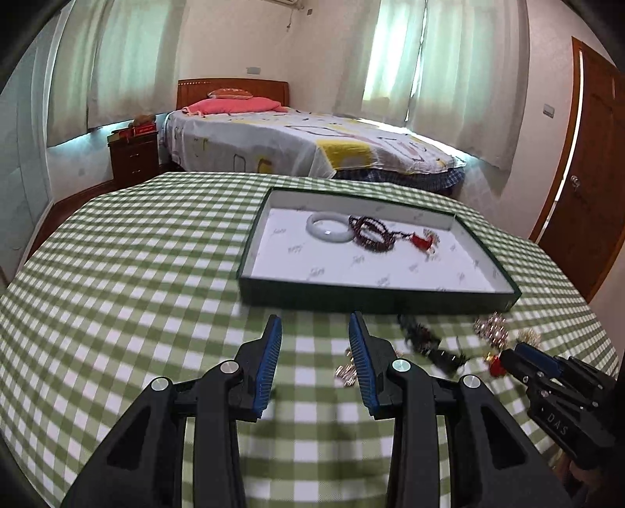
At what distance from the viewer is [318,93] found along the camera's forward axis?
2141 mm

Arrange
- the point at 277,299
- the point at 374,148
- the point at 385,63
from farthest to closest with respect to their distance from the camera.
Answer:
the point at 385,63
the point at 374,148
the point at 277,299

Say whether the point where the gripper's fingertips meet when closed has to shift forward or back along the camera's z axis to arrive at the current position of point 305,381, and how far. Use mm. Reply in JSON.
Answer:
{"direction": "forward", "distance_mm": 28}

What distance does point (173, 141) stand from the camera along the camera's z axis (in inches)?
58.53

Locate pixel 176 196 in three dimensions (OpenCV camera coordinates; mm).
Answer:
(-254, -119, 374)

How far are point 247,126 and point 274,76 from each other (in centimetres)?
226.0

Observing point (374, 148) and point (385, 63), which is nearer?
point (374, 148)

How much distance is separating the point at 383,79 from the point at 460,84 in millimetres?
672

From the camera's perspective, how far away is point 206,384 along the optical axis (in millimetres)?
66

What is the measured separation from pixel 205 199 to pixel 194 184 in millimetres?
87

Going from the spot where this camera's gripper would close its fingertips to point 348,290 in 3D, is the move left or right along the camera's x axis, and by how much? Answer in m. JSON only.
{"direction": "right", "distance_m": 0.027}

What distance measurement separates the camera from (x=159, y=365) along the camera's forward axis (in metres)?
0.143

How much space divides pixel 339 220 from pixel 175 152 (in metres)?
1.790

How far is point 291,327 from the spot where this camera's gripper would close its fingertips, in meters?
0.072

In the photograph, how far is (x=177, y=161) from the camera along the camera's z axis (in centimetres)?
149.6

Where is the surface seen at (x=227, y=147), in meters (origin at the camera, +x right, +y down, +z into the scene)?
(-0.375, -0.486, 0.886)

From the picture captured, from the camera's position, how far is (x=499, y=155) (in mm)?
1158

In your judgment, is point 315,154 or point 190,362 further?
point 315,154

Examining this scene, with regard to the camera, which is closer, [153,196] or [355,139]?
[153,196]

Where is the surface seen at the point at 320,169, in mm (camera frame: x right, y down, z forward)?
(13, -240, 595)

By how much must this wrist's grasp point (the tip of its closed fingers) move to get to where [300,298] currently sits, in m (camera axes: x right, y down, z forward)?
(-0.012, -0.004, 0.071)

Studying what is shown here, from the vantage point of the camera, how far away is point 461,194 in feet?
5.053

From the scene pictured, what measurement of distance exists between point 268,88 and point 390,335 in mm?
2961

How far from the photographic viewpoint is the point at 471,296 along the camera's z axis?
20.9 centimetres

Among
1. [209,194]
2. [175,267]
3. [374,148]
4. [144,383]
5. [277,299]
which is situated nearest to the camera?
[144,383]

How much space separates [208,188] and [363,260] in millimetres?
323

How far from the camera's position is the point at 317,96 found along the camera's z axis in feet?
7.116
